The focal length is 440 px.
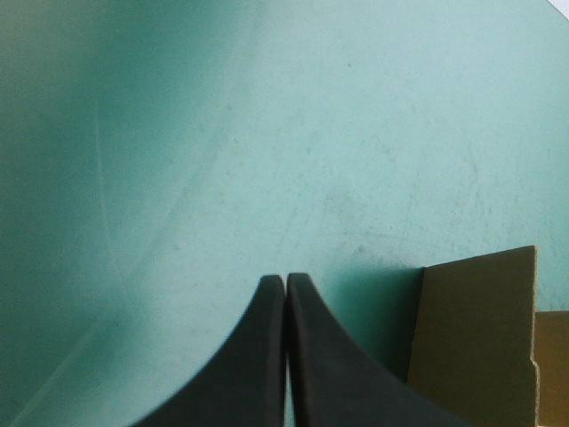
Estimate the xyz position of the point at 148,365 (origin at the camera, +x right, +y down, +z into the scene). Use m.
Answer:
(-0.070, 0.093, 0.236)

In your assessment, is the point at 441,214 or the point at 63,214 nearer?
the point at 63,214

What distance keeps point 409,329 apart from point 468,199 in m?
0.131

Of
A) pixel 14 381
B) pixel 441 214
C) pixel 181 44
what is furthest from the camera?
pixel 441 214

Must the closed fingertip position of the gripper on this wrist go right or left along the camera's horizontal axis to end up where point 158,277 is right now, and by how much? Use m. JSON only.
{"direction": "left", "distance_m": 0.071}

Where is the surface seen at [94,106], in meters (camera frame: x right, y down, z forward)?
(-0.108, -0.049, 0.256)

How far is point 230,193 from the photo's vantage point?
0.923 ft

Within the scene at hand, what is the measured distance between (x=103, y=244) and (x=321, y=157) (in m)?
0.159

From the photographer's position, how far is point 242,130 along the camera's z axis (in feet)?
0.972

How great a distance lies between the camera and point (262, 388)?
0.224 ft

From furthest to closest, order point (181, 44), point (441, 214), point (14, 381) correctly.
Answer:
point (441, 214) → point (181, 44) → point (14, 381)

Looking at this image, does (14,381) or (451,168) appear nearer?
(14,381)

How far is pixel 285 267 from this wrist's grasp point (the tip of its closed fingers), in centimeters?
16.7

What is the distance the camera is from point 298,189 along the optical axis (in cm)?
30.6

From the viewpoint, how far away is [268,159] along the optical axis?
0.300 m

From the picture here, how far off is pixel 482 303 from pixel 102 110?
25.3 centimetres

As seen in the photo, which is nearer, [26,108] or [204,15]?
[26,108]

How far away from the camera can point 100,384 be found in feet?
0.735

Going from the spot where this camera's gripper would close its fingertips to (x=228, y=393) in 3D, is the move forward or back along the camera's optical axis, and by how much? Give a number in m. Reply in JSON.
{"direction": "back", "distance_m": 0.053}

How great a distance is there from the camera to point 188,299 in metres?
0.254

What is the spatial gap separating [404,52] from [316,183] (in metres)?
0.161

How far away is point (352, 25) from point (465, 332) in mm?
250

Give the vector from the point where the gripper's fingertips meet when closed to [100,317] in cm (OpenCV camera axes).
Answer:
(-9.6, 3.4, 11.1)

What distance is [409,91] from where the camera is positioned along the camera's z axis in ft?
1.247

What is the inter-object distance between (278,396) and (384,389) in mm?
16

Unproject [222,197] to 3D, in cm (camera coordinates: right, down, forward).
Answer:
(-3.7, 0.4, 27.8)

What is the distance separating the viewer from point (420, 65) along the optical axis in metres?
0.395
